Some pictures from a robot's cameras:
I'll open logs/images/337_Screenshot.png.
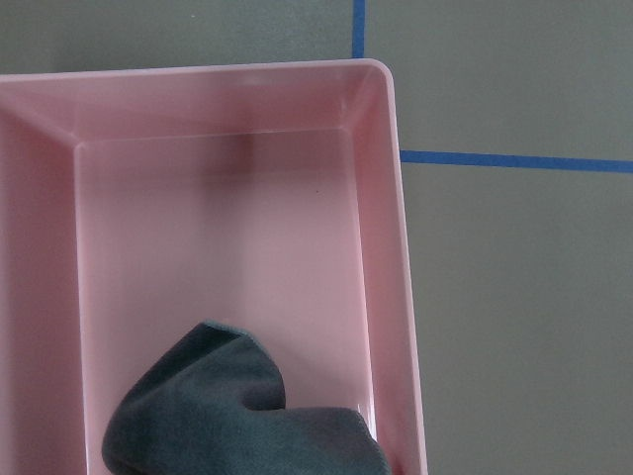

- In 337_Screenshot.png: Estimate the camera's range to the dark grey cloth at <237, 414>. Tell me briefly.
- 288 mm.
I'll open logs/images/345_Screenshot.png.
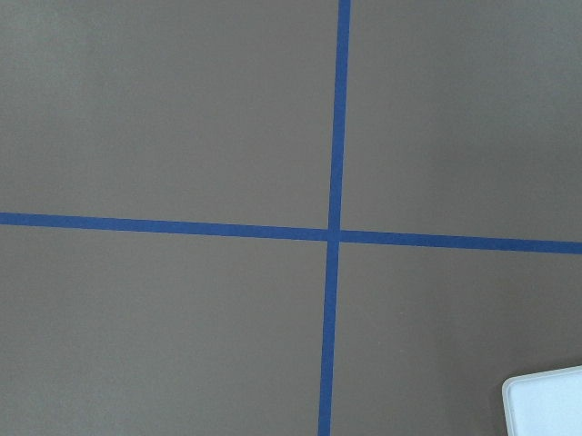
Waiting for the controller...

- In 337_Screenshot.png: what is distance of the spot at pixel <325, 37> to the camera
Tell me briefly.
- Roughly 384 mm from the viewpoint.
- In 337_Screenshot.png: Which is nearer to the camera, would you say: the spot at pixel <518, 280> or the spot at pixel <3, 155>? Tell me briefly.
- The spot at pixel <3, 155>, it seems.
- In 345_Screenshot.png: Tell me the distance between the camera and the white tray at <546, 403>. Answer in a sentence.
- That's 347 mm.
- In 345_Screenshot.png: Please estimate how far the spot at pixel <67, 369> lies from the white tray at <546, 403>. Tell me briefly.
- 398 mm
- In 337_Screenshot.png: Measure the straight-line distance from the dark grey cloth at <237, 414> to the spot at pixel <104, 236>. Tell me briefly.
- Just about 177 mm.
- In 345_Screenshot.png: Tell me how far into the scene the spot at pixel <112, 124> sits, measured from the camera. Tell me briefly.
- 358 mm from the camera.
